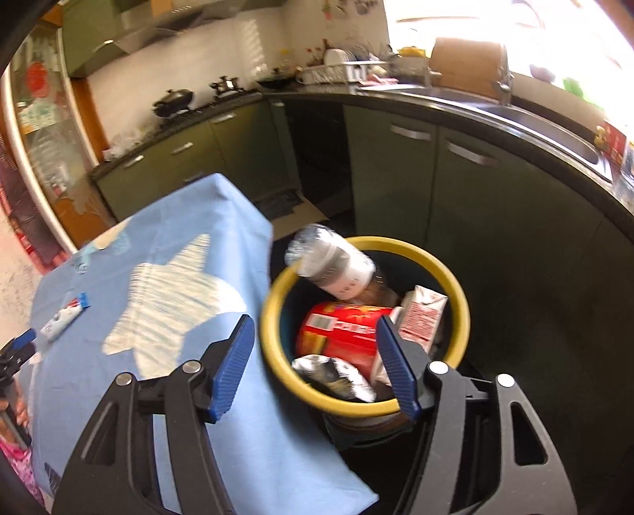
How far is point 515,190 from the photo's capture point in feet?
1.08

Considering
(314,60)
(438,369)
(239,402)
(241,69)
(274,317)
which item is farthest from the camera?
(241,69)

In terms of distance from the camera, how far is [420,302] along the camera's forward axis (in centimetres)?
24.2

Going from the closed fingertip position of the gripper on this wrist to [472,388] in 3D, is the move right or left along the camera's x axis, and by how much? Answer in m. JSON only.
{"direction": "right", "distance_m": 0.055}

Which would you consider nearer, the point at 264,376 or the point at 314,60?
the point at 264,376

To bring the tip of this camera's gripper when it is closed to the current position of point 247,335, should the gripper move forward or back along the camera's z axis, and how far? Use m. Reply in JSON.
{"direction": "back", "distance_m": 0.021}

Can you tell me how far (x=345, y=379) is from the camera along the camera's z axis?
0.661 ft

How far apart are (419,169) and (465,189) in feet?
0.49

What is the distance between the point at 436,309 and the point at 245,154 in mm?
1571

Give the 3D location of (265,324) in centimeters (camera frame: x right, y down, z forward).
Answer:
(-5.4, 7.2, 25.9)

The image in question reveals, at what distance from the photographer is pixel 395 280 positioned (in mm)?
335

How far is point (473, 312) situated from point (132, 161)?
185.5cm

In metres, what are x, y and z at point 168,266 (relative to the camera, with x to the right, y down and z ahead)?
(-0.200, 0.010, 0.293)

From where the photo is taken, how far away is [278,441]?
161mm

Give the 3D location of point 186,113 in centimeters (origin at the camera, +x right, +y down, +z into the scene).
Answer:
(-89.5, -102.9, 131.5)

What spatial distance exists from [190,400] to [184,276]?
25.1cm

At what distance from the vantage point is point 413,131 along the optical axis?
1.631 ft

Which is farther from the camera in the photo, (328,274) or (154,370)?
(328,274)

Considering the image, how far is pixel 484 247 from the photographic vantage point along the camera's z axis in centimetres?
46.7

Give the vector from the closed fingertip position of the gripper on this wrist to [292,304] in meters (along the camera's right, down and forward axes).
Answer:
(-0.029, 0.021, 0.180)

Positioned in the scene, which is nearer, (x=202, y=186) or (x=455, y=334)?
(x=455, y=334)

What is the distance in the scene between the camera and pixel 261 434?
14.8 centimetres

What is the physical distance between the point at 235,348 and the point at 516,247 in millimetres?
540

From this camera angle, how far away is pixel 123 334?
0.718 ft

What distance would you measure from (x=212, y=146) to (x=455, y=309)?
5.175ft

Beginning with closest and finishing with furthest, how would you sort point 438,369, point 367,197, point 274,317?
point 438,369 → point 274,317 → point 367,197

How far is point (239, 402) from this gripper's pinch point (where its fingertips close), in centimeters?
10.3
